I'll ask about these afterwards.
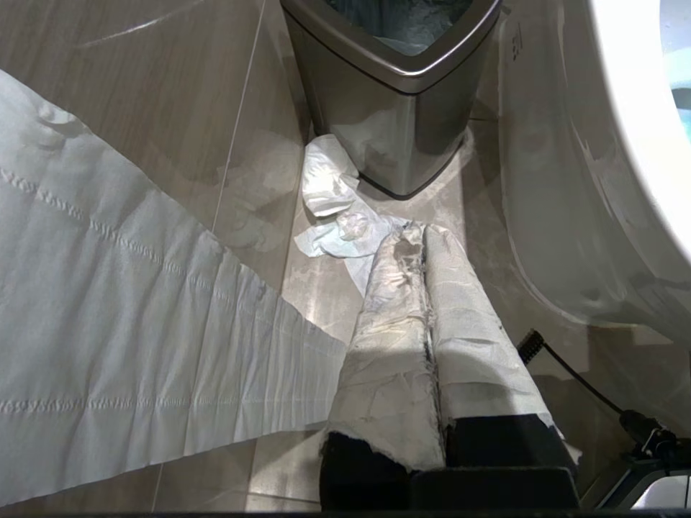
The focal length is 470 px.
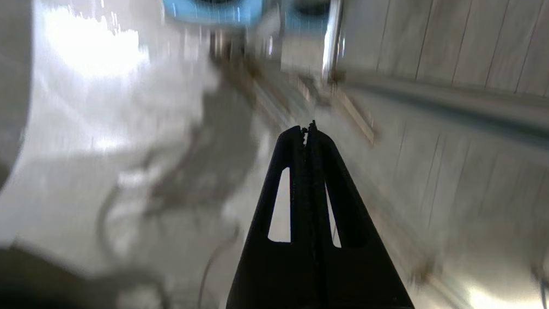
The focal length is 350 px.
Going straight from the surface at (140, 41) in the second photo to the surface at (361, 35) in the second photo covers 0.345 m.
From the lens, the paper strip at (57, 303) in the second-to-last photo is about 0.133 m away.
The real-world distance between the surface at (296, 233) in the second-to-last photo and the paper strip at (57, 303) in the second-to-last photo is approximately 0.626 m.
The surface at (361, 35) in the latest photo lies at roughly 0.575 m from the camera.
